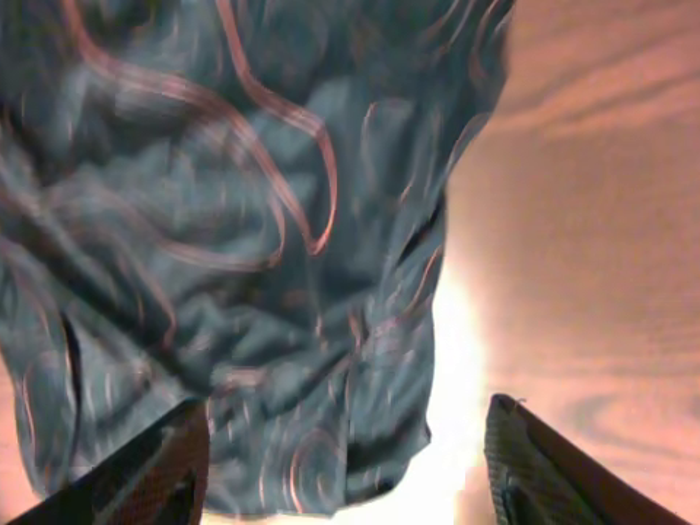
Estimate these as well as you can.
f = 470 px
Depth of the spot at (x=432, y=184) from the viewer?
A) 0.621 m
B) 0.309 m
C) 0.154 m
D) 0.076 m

B

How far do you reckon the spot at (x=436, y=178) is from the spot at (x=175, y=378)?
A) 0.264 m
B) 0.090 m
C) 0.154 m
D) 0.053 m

A

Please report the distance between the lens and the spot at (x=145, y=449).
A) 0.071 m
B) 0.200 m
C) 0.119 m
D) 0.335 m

A

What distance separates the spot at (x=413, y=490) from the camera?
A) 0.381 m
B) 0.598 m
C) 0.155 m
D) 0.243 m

A

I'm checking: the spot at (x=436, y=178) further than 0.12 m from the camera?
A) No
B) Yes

B

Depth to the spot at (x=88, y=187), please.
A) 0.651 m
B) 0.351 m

B

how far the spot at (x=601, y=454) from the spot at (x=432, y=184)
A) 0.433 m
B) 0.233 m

B

